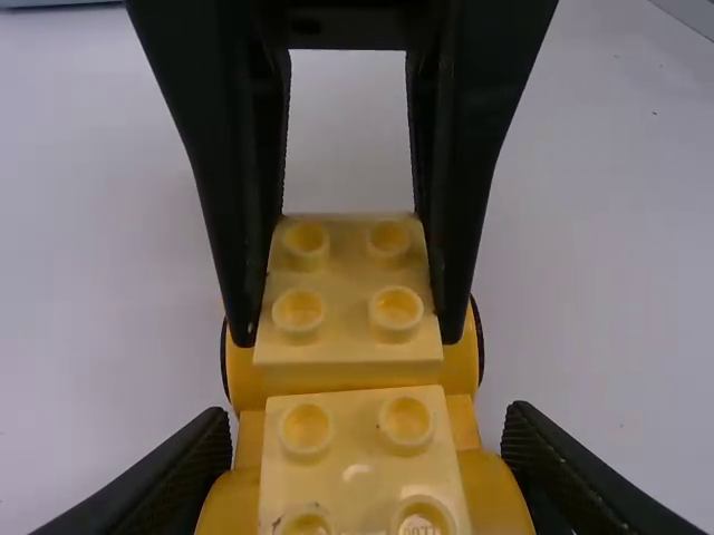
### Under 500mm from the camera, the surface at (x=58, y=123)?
yes

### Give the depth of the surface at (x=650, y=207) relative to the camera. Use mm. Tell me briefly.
166mm or so.

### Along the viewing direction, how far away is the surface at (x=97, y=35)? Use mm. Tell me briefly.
Approximately 294mm.

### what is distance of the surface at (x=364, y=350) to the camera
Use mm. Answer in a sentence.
The depth is 75mm.

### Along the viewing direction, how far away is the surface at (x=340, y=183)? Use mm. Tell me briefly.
180mm.

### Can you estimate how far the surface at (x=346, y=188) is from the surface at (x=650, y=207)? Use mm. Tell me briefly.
Roughly 119mm in a straight line.

